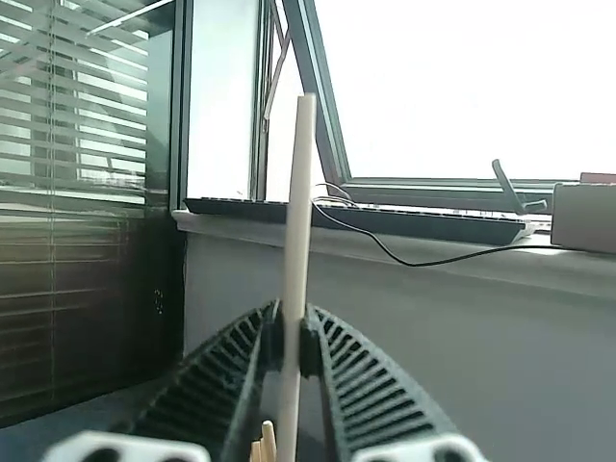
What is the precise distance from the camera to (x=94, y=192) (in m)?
0.628

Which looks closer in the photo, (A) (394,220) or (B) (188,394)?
(B) (188,394)

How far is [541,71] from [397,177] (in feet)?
1.027

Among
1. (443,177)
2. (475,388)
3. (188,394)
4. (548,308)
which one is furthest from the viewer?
(443,177)

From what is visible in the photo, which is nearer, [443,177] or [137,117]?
[137,117]

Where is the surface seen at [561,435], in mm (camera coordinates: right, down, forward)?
(209, 176, 374)

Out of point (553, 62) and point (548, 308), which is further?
point (553, 62)

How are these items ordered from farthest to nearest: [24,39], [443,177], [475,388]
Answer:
1. [443,177]
2. [24,39]
3. [475,388]

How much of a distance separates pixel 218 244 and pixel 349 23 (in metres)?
0.479

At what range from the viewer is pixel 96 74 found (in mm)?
620

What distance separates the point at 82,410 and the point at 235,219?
33.0 centimetres

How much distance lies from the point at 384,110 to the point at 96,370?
66.2 cm

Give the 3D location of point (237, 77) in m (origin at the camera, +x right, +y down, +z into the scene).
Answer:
(-0.143, -0.270, 0.761)

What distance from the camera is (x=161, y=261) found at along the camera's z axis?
0.701 m

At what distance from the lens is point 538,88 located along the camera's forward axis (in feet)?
2.209

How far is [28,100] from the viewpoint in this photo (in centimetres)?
55.8

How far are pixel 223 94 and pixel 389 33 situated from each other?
312 mm

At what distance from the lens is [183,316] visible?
0.723 meters

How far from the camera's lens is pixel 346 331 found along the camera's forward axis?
112 mm

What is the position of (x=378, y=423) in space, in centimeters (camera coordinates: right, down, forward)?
(1.1, 3.6, 8.3)

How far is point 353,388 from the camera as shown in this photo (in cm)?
9.2

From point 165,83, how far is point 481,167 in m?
0.550

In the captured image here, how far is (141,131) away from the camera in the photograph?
26.55 inches
